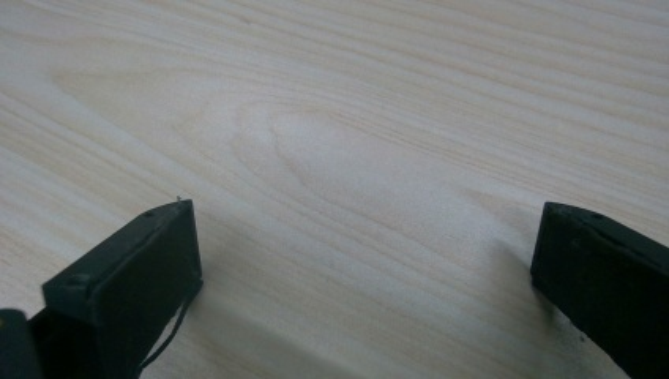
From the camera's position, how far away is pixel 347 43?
13.9cm

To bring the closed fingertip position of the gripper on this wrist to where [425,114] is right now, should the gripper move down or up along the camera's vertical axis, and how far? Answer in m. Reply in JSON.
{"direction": "up", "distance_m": 0.033}

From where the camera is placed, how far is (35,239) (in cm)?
10.2

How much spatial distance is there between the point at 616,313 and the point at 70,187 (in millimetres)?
147

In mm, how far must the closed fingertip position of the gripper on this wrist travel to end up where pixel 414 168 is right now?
22

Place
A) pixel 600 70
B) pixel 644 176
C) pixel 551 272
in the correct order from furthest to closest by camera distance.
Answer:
pixel 600 70
pixel 644 176
pixel 551 272

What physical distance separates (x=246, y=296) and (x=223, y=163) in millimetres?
44

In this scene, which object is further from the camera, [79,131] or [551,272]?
[79,131]

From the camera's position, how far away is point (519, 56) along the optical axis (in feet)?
0.45

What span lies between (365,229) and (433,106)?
0.177ft

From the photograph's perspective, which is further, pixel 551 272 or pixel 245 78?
pixel 245 78

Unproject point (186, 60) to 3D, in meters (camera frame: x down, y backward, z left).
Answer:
(-0.051, -0.135, 0.058)

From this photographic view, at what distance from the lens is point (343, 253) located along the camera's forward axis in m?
0.10

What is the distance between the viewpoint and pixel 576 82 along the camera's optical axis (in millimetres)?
130

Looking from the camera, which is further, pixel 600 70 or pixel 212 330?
pixel 600 70

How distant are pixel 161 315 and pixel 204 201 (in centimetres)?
4.6

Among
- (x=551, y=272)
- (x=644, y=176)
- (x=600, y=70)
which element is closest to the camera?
(x=551, y=272)

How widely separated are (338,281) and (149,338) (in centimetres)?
4.9

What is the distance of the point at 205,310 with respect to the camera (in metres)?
0.09

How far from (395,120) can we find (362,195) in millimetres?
32

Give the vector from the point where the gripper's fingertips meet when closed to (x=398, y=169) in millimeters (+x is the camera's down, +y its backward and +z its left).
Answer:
(-13, 0, -12)

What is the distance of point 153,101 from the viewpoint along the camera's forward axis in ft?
0.41

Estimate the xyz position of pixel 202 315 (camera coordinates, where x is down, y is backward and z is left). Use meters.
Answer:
(0.034, -0.092, 0.035)

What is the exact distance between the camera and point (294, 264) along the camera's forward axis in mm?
98

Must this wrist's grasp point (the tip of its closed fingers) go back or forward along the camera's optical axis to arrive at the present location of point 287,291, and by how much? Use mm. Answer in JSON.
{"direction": "back", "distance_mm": 17}

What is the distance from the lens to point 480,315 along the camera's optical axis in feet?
0.30

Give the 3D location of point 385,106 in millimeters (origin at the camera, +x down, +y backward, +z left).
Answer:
(-30, -124, -19)
